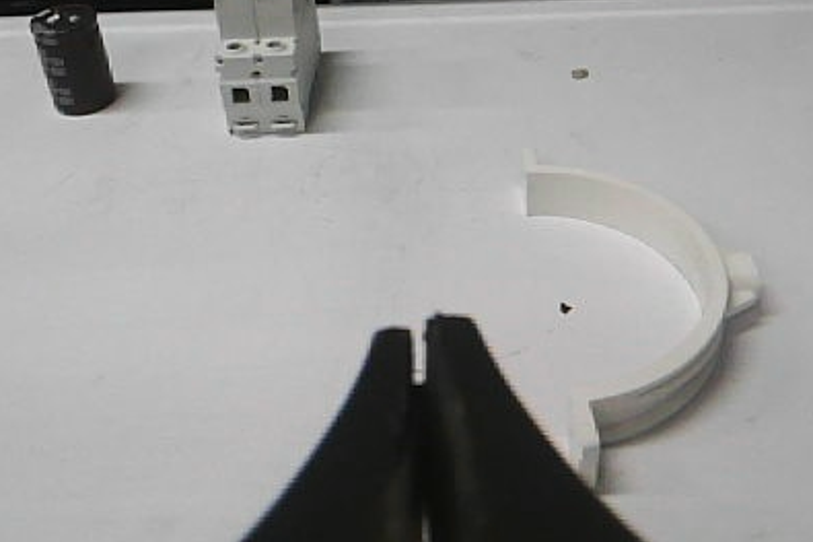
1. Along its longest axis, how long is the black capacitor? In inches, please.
~2.0 inches
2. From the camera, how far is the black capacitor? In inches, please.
~18.4 inches
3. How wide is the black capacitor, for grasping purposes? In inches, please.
~1.1 inches
